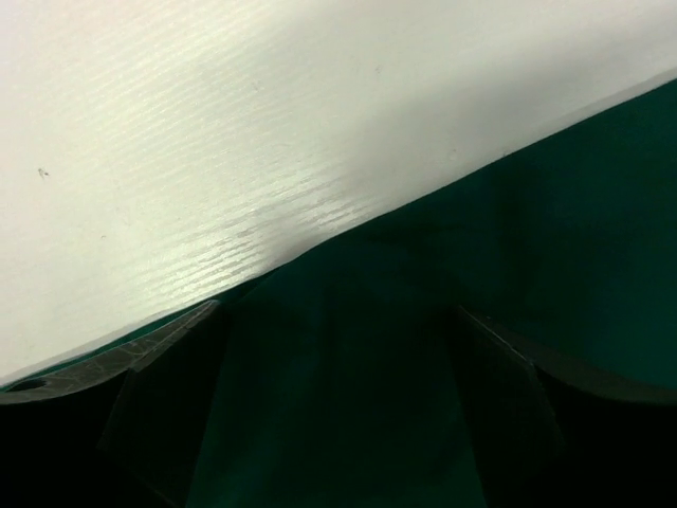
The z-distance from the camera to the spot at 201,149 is 15.1cm.
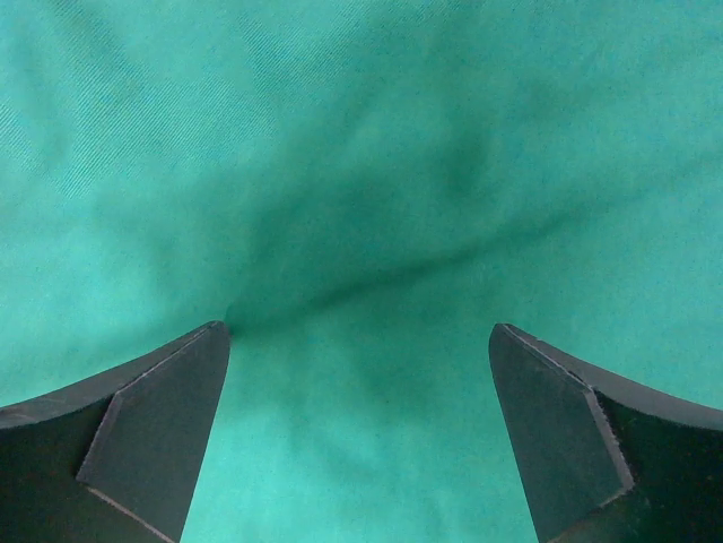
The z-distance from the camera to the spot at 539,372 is 10.6cm.
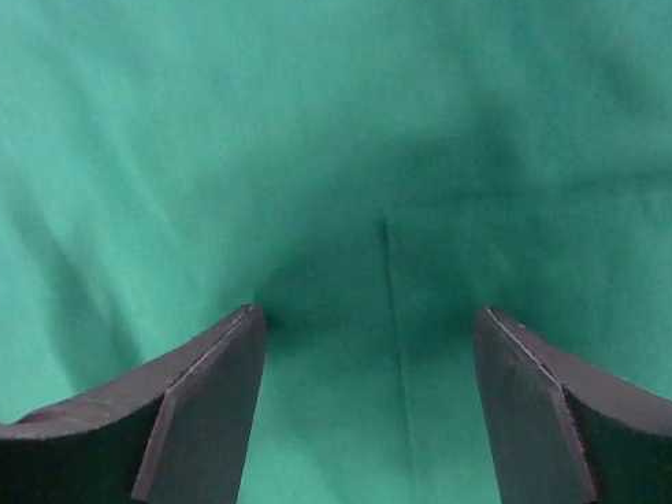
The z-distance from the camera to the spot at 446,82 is 13.1cm.
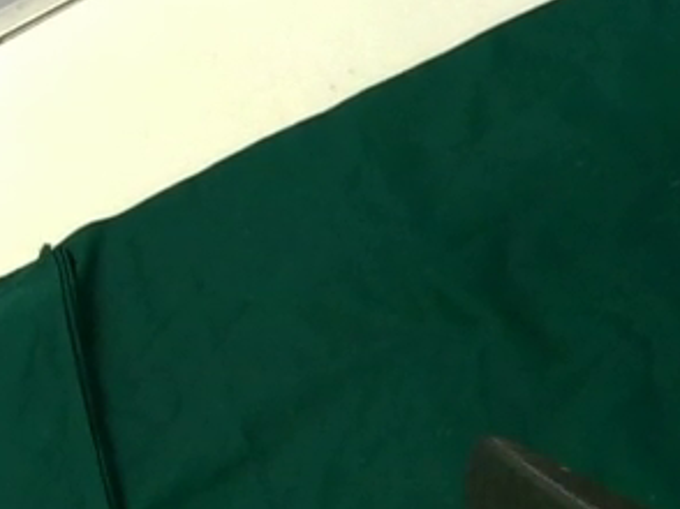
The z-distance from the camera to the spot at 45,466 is 43.7cm.
